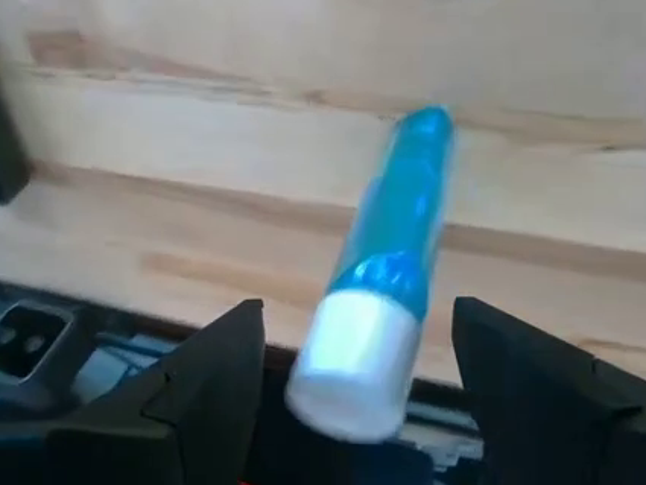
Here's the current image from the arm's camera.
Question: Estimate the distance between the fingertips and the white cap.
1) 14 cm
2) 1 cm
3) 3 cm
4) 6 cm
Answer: 3

